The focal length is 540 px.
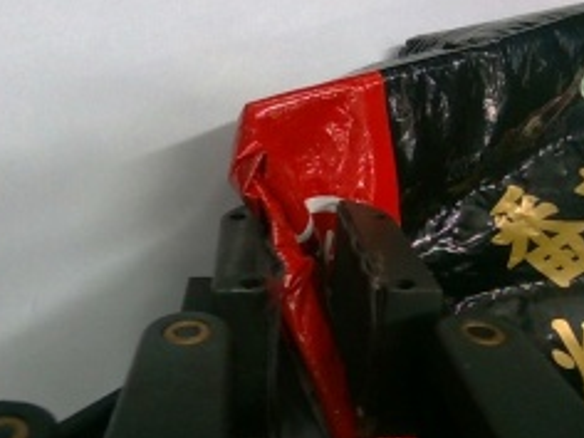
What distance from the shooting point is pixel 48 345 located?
0.093 m

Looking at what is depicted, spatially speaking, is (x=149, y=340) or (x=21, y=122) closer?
(x=149, y=340)

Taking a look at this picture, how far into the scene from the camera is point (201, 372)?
0.062 metres

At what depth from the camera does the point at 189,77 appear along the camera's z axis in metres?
0.125

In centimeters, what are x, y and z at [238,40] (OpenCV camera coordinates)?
(-1.3, -4.4, 13.4)

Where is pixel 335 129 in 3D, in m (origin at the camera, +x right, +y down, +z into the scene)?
(0.007, -0.014, 0.088)

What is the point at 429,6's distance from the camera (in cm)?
15.8

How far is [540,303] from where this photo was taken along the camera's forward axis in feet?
0.361

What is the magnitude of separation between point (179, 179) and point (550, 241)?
0.080 metres

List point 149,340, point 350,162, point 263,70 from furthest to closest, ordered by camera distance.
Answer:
point 263,70
point 350,162
point 149,340

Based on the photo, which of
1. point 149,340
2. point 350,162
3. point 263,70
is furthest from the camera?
point 263,70

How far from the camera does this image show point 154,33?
0.419ft

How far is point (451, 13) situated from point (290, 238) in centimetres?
10.7

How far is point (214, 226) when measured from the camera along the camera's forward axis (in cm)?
11.2

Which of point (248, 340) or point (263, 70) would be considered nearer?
point (248, 340)

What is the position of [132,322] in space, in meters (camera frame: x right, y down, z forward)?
(-0.030, 0.020, 0.099)

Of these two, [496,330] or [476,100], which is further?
[476,100]

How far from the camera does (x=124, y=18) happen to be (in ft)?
0.416

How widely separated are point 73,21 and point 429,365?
10.8 cm

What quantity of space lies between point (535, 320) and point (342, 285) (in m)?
0.047

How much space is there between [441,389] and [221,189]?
65 millimetres

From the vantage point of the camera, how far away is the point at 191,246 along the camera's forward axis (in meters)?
0.109
